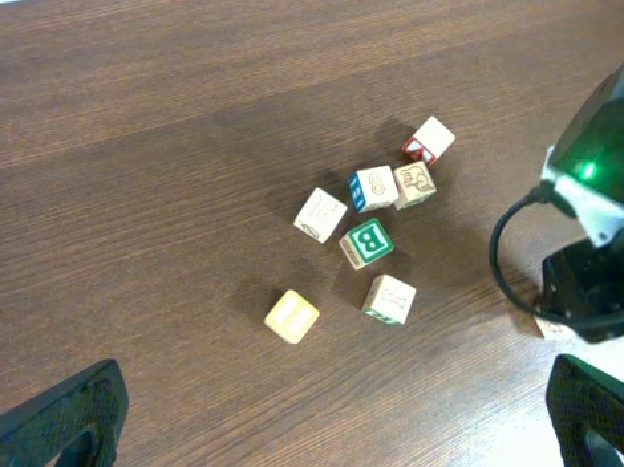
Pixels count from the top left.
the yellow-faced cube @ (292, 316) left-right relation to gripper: left
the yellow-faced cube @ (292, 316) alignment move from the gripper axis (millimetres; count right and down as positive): -35, 128
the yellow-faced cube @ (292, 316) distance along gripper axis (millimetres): 189
